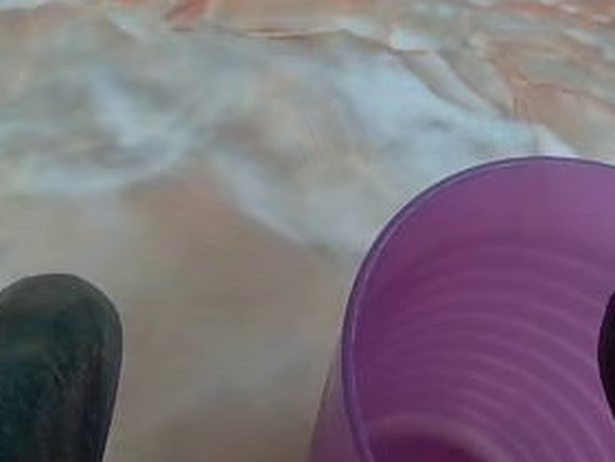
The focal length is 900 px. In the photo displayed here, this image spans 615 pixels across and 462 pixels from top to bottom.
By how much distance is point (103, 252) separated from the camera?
203 mm

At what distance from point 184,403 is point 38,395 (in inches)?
4.64

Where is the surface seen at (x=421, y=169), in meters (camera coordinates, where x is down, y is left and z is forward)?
(-0.016, -0.030, 0.235)

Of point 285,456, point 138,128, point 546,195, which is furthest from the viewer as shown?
point 138,128

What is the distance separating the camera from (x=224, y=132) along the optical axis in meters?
0.229

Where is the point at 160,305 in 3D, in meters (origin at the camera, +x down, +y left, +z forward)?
(0.017, 0.033, 0.198)

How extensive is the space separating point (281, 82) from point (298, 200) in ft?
0.129

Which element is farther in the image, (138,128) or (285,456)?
(138,128)

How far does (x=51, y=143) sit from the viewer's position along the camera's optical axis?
0.217 metres

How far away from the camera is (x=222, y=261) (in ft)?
0.681

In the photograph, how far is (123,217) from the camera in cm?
20.9

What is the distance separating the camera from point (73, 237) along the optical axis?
0.204m

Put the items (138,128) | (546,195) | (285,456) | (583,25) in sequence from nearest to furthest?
1. (546,195)
2. (285,456)
3. (138,128)
4. (583,25)

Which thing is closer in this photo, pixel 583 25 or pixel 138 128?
pixel 138 128

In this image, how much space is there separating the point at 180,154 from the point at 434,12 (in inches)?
3.84

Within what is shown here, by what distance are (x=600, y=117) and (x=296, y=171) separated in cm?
9.7

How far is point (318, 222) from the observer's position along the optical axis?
219 millimetres

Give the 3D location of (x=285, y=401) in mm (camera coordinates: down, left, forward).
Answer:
(37, 5, 191)

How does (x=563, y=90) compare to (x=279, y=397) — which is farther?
(x=563, y=90)

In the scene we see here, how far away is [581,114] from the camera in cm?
25.9

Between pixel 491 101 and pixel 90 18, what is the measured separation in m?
0.114

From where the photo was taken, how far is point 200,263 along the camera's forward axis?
0.676 feet

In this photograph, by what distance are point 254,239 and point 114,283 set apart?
0.035 metres
